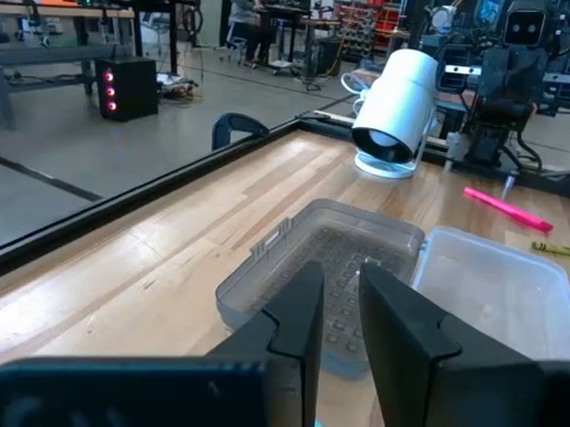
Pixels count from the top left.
Tell me if the surface at x=0, y=123 is nearer to the camera than 8 meters. (yes/no)
Answer:
yes
Tell me if the surface at x=285, y=43 is nearer to the camera than 2 meters. (yes/no)
Answer:
no
Tell me if the surface at x=201, y=189 is nearer to the camera than 1 meter. (yes/no)
Answer:
yes
Tell me if the surface at x=328, y=48 is nearer to the camera than 9 meters. (yes/no)
Answer:
yes
Tell me if the surface at x=417, y=161 is nearer to the camera than 1.3 meters. (yes/no)
Answer:
yes
Tell me if the surface at x=150, y=376 is nearer to the camera than 0.07 meters. (yes/no)
Answer:
yes
